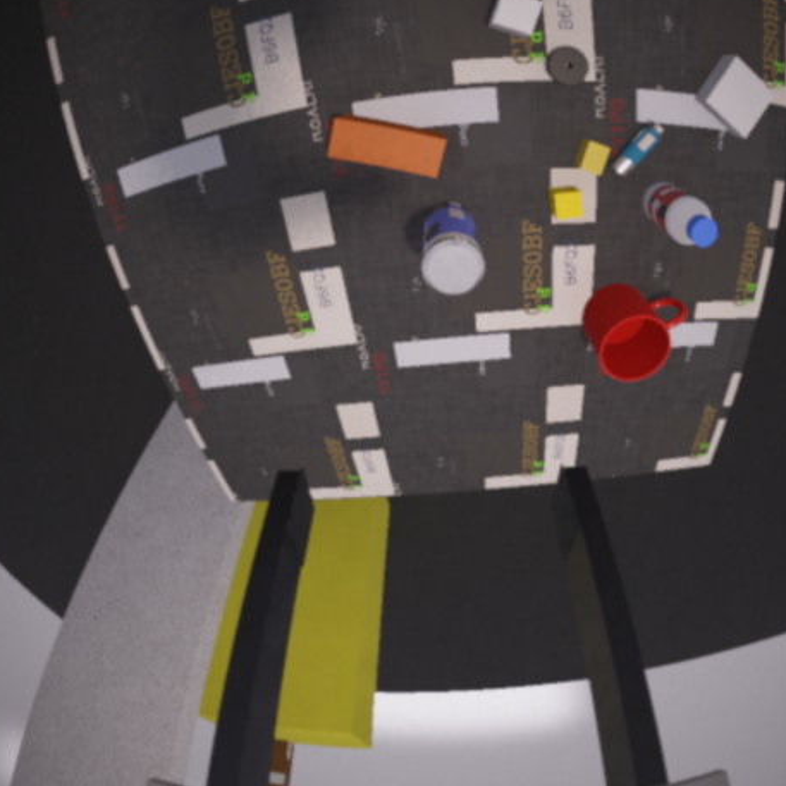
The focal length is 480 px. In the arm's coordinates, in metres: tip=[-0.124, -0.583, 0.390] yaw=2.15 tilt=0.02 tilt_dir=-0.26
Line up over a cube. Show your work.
Cube: pixel (566, 202)
Spot straight below the gripper: (434, 171)
Gap right in the picture ≈ 0.137 m
Gap up in the picture ≈ -0.023 m
Picture right, in the arm's axes = (cos(yaw), sin(yaw)) = (cos(2.15), sin(2.15)) = (-0.547, 0.837)
Picture up, in the arm's axes = (-sin(yaw), cos(yaw)) = (-0.837, -0.547)
Move = gap right * picture right + gap up * picture up = 0.137 * (-0.547, 0.837) + (-0.023) * (-0.837, -0.547) = (-0.056, 0.127) m
Goal = tip + move = (-0.124, -0.583) + (-0.056, 0.127) = (-0.180, -0.456) m
Length of the move = sqrt((-0.056)^2 + 0.127^2) = 0.139 m
Lined up to begin with (within 0.02 m)? 0.139 >= 0.02, so no
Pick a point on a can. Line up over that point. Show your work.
Can: pixel (451, 250)
Spot straight below the gripper: (434, 171)
Gap right in the picture ≈ 0.014 m
Gap up in the picture ≈ -0.043 m
Picture right, in the arm's axes = (cos(yaw), sin(yaw)) = (cos(2.15), sin(2.15)) = (-0.547, 0.837)
Picture up, in the arm's axes = (-sin(yaw), cos(yaw)) = (-0.837, -0.547)
Move = gap right * picture right + gap up * picture up = 0.014 * (-0.547, 0.837) + (-0.043) * (-0.837, -0.547) = (0.028, 0.035) m
Goal = tip + move = (-0.124, -0.583) + (0.028, 0.035) = (-0.096, -0.548) m
Length of the move = sqrt(0.028^2 + 0.035^2) = 0.045 m
Lined up to begin with (within 0.02 m)? 0.045 >= 0.02, so no
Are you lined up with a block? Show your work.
Block: pixel (387, 145)
Spot straight below the gripper: (434, 171)
Gap right in the picture ≈ -0.042 m
Gap up in the picture ≈ 0.037 m
Picture right, in the arm's axes = (cos(yaw), sin(yaw)) = (cos(2.15), sin(2.15)) = (-0.547, 0.837)
Picture up, in the arm's axes = (-sin(yaw), cos(yaw)) = (-0.837, -0.547)
Move = gap right * picture right + gap up * picture up = -0.042 * (-0.547, 0.837) + 0.037 * (-0.837, -0.547) = (-0.008, -0.055) m
Goal = tip + move = (-0.124, -0.583) + (-0.008, -0.055) = (-0.132, -0.638) m
Length of the move = sqrt((-0.008)^2 + (-0.055)^2) = 0.056 m
Lined up (within 0.02 m)? 0.056 >= 0.02, so no
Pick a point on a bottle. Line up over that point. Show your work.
Bottle: pixel (680, 214)
Spot straight below the gripper: (434, 171)
Gap right in the picture ≈ 0.243 m
Gap up in the picture ≈ -0.008 m
Picture right, in the arm's axes = (cos(yaw), sin(yaw)) = (cos(2.15), sin(2.15)) = (-0.547, 0.837)
Picture up, in the arm's axes = (-sin(yaw), cos(yaw)) = (-0.837, -0.547)
Move = gap right * picture right + gap up * picture up = 0.243 * (-0.547, 0.837) + (-0.008) * (-0.837, -0.547) = (-0.126, 0.208) m
Goal = tip + move = (-0.124, -0.583) + (-0.126, 0.208) = (-0.250, -0.375) m
Length of the move = sqrt((-0.126)^2 + 0.208^2) = 0.243 m
Lined up to begin with (within 0.02 m)? 0.243 >= 0.02, so no
